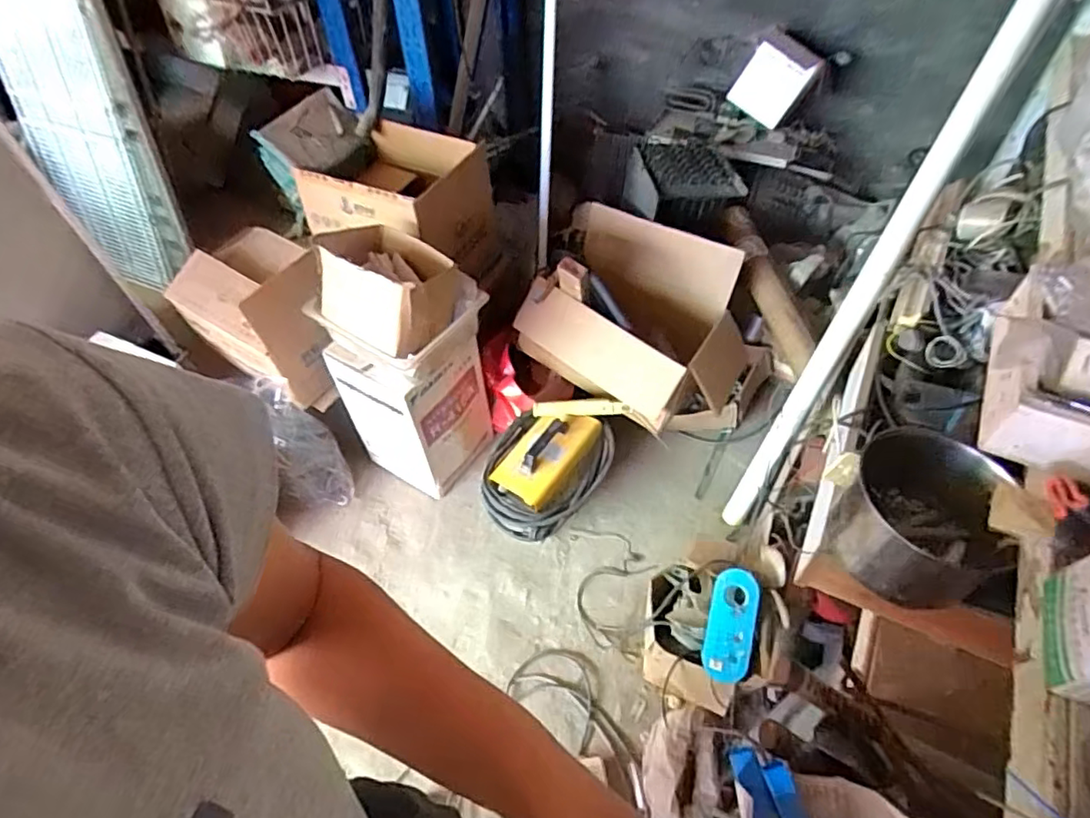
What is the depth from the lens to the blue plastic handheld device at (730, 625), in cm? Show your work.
Edge pixels: (741, 568), (721, 683)
Physical span across the view: about 20.7 cm
Span in pixels = sqrt((741 - 721)^2 + (683 - 568)^2) = 117 px
Focal length: about 600 px
Distance from the camera = focal length * physical span / span in pixels = 600 * 20.7 / 117 = 106.2 cm
